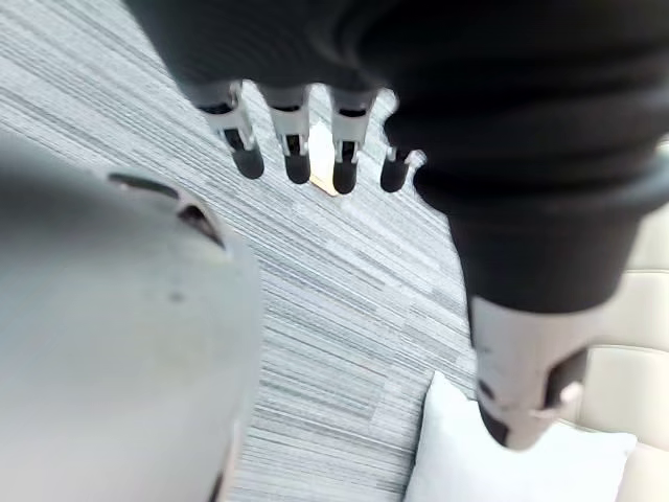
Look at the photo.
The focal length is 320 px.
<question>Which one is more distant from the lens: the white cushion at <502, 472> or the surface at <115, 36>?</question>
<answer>The more distant is the white cushion at <502, 472>.</answer>
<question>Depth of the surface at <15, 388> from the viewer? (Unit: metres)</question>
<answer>It's about 0.118 m away.</answer>
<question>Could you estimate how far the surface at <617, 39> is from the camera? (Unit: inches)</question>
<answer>Roughly 1.4 in.</answer>
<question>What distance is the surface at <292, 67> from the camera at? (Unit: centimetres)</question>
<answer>Roughly 7.1 cm.</answer>
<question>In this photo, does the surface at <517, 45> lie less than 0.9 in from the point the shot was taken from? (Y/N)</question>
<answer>N</answer>
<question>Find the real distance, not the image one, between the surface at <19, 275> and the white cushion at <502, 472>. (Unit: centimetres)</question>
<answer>Estimated: 71.5 cm.</answer>
